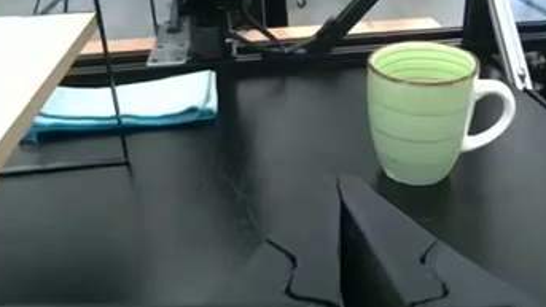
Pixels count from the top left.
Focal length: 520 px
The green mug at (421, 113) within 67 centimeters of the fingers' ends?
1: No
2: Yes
2
